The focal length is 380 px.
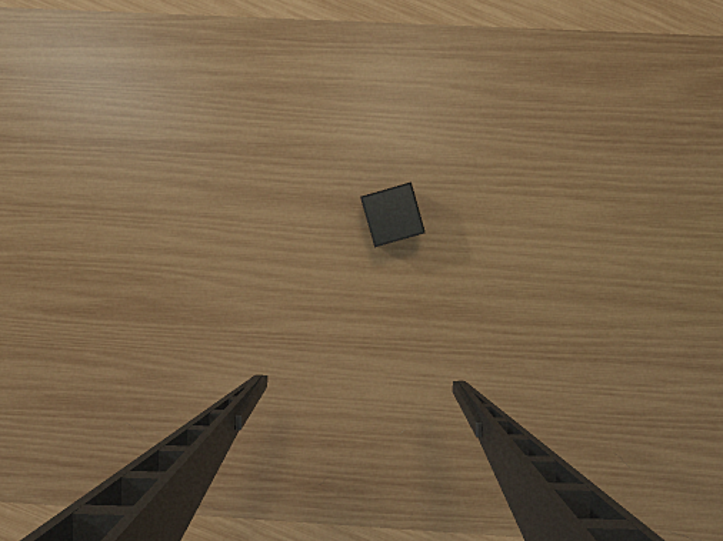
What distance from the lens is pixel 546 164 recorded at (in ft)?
0.85

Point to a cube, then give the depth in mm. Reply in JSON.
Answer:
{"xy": [393, 214], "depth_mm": 235}

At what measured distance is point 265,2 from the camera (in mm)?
256

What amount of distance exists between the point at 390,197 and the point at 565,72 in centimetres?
15.3

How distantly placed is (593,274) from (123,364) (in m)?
0.35

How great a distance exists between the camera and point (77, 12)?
10.26 inches

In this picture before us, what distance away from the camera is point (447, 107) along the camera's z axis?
259 mm

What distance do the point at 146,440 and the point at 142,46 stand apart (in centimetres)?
28.6

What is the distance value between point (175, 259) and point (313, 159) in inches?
4.88

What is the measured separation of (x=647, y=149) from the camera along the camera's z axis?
0.26 meters

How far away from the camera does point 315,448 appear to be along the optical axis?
28.9cm

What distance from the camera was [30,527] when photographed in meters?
0.30

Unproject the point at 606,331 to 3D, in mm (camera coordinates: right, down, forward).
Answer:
(175, 43, 272)

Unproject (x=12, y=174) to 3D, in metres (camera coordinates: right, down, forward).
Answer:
(-0.252, -0.070, 0.275)

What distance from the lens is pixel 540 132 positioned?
0.847 ft
